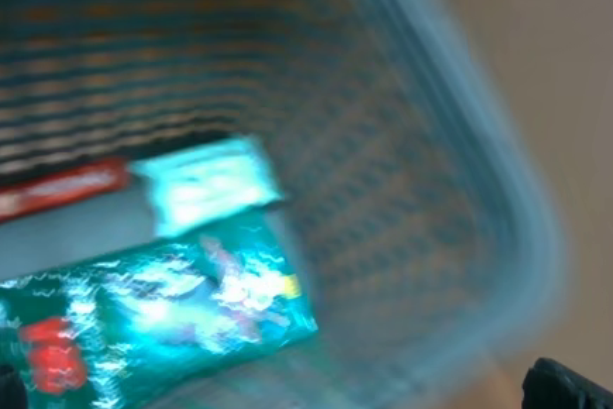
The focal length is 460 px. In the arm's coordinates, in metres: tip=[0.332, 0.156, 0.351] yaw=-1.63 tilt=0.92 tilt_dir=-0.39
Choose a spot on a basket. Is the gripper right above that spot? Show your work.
Basket: at (20, 75)
Going straight down, the gripper lands at: (127, 407)
Error right in the picture ≈ -0.106 m
Error up in the picture ≈ 0.201 m
Picture right, in the arm's axes = (cos(yaw), sin(yaw)) = (cos(-1.63), sin(-1.63)) = (-0.059, -0.998)
Picture up, in the arm's axes = (-sin(yaw), cos(yaw)) = (0.998, -0.059)
Move = error right × picture right + error up × picture up = -0.106 × (-0.059, -0.998) + 0.201 × (0.998, -0.059) = (0.207, 0.094) m
Target = tip + move = (0.332, 0.156) + (0.207, 0.094) = (0.539, 0.250) m
Length of the move = √(0.207² + 0.094²) = 0.227 m
Lined up (within 0.02 m)? 0.227 ≥ 0.02, so no
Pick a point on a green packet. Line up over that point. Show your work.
Green packet: at (133, 319)
Going straight down, the gripper lands at: (127, 407)
Error right in the picture ≈ -0.004 m
Error up in the picture ≈ 0.069 m
Picture right, in the arm's axes = (cos(yaw), sin(yaw)) = (cos(-1.63), sin(-1.63)) = (-0.059, -0.998)
Picture up, in the arm's axes = (-sin(yaw), cos(yaw)) = (0.998, -0.059)
Move = error right × picture right + error up × picture up = -0.004 × (-0.059, -0.998) + 0.069 × (0.998, -0.059) = (0.069, 0.000) m
Target = tip + move = (0.332, 0.156) + (0.069, 0.000) = (0.401, 0.156) m
Length of the move = √(0.069² + 0.000²) = 0.069 m
Already lined up (within 0.02 m)? 0.069 ≥ 0.02, so no
